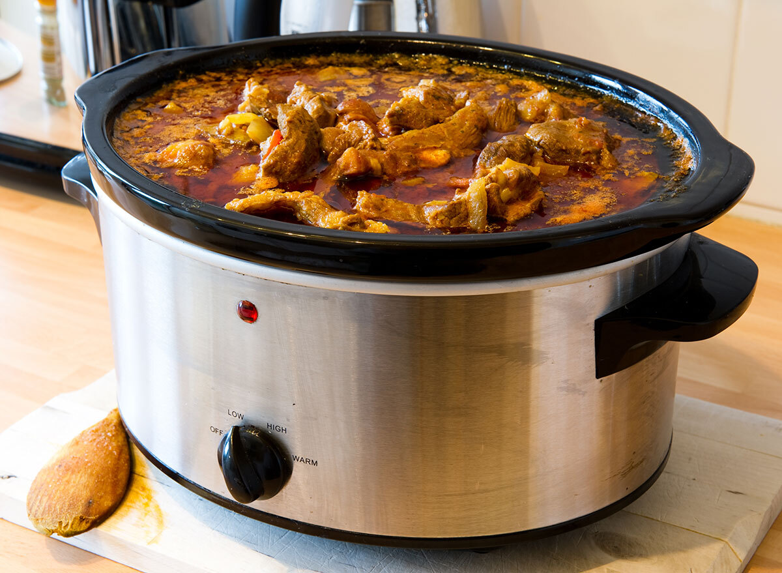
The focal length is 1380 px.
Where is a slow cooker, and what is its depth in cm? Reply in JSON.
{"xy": [406, 334], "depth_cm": 68.3}
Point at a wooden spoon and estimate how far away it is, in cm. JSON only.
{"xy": [82, 480], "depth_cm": 80.4}
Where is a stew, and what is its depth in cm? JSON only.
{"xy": [398, 144], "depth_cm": 80.1}
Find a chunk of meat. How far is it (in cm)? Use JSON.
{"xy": [304, 210], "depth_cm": 71.8}
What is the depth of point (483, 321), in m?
0.681
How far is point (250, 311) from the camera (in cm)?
69.9
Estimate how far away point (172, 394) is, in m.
0.761
